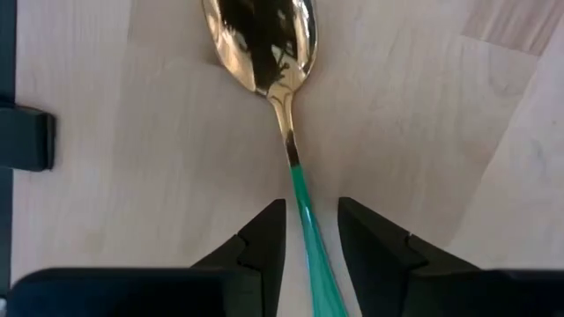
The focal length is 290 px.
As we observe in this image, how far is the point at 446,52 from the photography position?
0.309 ft

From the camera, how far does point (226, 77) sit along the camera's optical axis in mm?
105

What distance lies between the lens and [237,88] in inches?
4.17

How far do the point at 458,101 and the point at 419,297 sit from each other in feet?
0.237

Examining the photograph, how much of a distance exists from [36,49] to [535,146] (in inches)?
7.46

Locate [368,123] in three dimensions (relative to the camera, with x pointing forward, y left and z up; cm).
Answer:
(10.3, -3.1, 1.3)

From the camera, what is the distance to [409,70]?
0.097 metres

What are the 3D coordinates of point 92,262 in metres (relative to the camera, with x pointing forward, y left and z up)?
(0.134, 0.090, -0.049)

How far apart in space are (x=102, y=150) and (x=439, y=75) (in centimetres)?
13.3

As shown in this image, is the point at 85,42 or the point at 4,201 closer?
the point at 85,42

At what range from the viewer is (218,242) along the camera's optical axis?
0.404ft

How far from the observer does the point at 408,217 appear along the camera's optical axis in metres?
0.110

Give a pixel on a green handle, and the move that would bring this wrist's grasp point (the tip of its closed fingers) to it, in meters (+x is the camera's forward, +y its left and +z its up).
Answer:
[300,190], offset (0.000, 0.004, 0.007)

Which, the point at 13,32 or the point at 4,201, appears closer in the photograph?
the point at 13,32

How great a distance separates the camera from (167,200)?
12.1 cm

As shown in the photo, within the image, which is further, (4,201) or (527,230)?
(4,201)

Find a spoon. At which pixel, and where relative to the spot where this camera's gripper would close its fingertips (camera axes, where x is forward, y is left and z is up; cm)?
(263, 44), offset (-1.3, 1.7, 5.7)

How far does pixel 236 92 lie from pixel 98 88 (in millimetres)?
57

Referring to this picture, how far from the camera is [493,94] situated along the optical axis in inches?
3.76
